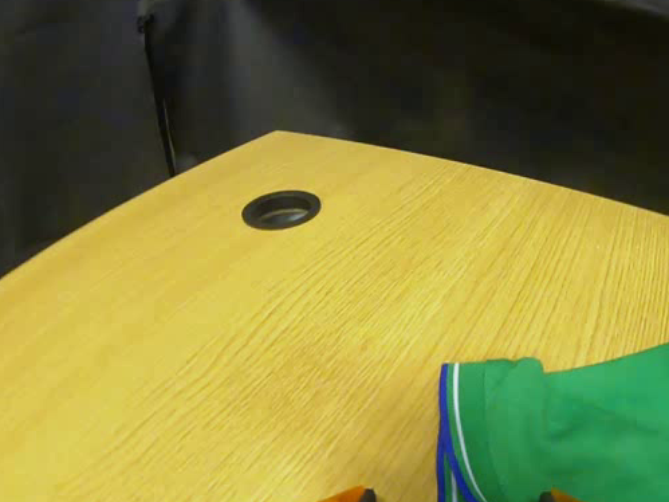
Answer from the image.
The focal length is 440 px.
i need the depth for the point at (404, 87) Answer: Somewhere near 15.8 inches.
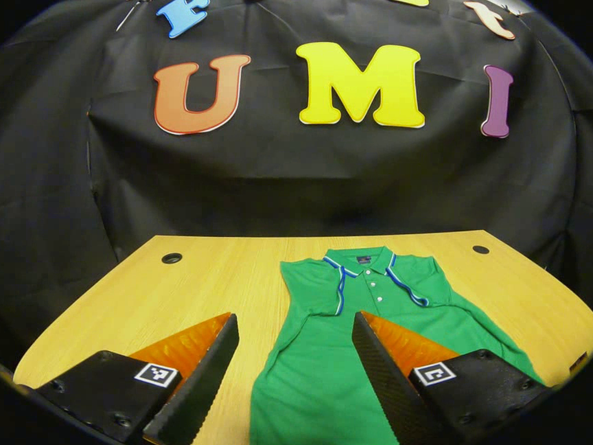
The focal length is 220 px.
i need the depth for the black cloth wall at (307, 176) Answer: Somewhere near 21.7 inches.
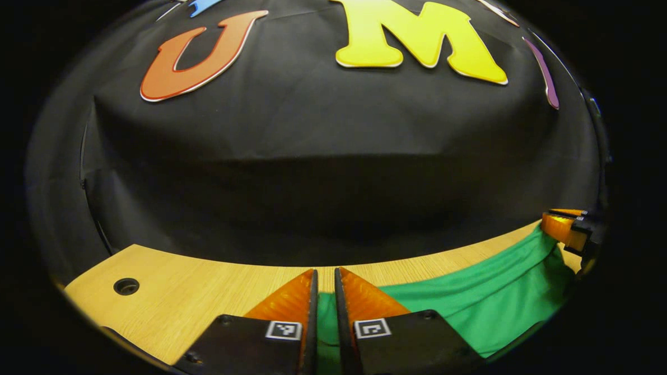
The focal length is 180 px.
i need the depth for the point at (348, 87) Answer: Somewhere near 8.6 inches.
